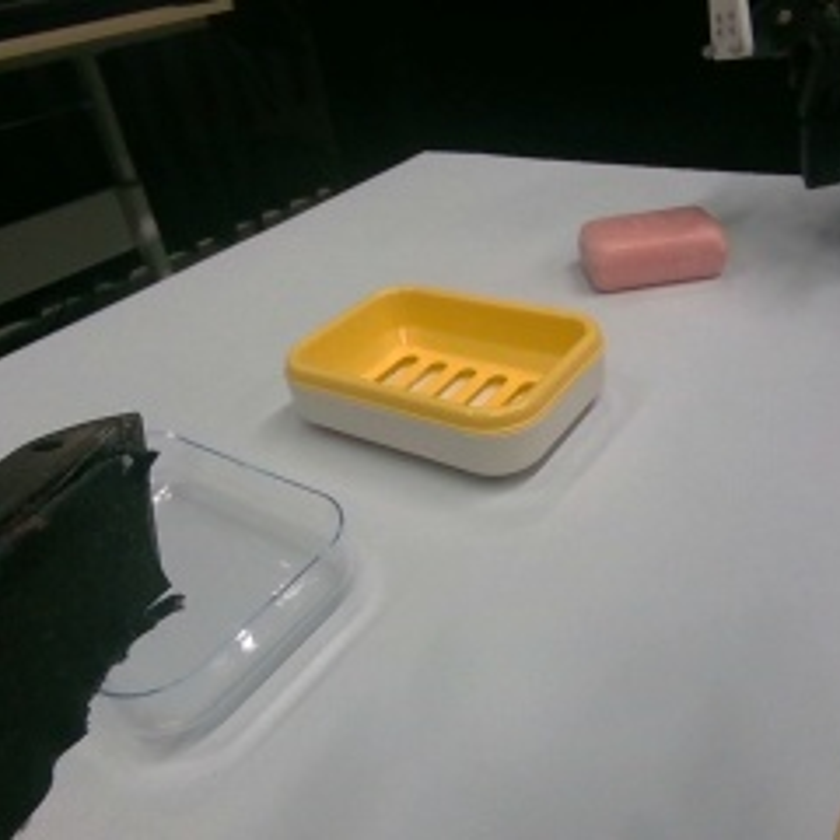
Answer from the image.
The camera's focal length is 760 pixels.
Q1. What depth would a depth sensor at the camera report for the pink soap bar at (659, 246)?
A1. About 42.8 cm.

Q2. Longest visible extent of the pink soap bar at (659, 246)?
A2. About 8.2 cm.

